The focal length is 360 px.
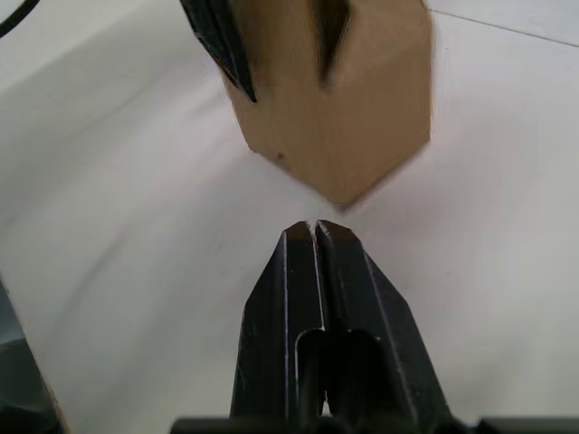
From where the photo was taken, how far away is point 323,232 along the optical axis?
0.084 metres

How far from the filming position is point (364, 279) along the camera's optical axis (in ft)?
0.226

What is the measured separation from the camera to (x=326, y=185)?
0.169 m

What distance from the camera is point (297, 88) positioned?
5.34 inches

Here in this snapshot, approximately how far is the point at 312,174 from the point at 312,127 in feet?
0.104

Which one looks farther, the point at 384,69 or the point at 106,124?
the point at 106,124

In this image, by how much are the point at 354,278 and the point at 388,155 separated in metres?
0.112

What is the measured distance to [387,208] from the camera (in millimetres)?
164

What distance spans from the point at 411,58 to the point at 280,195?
87mm

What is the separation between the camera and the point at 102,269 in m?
0.190

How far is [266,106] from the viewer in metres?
0.164

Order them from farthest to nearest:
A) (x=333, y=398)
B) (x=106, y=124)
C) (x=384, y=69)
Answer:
1. (x=106, y=124)
2. (x=384, y=69)
3. (x=333, y=398)

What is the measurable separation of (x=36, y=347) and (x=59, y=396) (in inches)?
1.37

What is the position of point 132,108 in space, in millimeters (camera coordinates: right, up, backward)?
(-126, 87, -275)

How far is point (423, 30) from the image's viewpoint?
0.141m

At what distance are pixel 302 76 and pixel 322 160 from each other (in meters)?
0.039

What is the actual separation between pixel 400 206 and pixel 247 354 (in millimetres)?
121

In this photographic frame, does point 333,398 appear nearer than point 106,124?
Yes

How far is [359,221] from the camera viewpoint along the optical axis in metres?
0.164

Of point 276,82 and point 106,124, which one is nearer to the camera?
point 276,82

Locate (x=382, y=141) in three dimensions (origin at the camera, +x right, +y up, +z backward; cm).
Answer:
(4.1, 3.4, -15.8)

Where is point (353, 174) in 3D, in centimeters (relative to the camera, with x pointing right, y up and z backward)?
(2.8, 1.9, -16.1)

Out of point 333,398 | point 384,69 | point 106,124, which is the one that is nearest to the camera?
point 333,398
